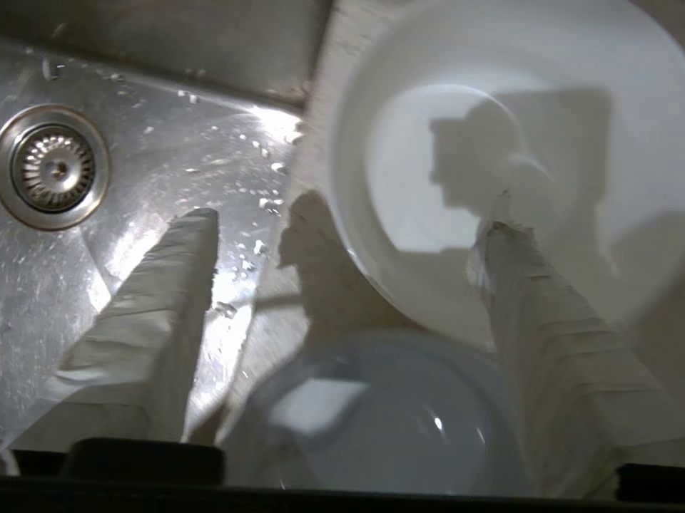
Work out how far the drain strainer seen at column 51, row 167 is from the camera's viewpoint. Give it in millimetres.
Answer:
Its depth is about 418 mm.
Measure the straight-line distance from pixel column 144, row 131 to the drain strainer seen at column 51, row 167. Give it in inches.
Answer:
Best guess: 3.9 in.
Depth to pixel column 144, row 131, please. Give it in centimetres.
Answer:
About 41.5 cm.
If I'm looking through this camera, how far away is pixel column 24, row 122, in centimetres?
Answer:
It's about 41.5 cm away.
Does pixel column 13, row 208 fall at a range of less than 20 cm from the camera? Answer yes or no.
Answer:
No
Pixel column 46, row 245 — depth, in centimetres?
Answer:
The camera is 41.5 cm from pixel column 46, row 245.
